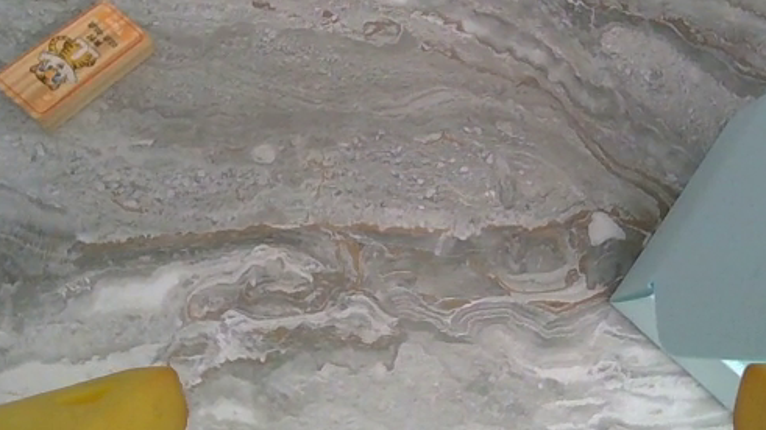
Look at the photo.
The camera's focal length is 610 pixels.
hey, quick one: which side does the small orange printed tile need to scoot toward to be centred horizontally in the picture?
A. left B. right

B.

would the gripper's fingertips end up short of the small orange printed tile after going 9 cm forward?
A. No B. Yes

B.

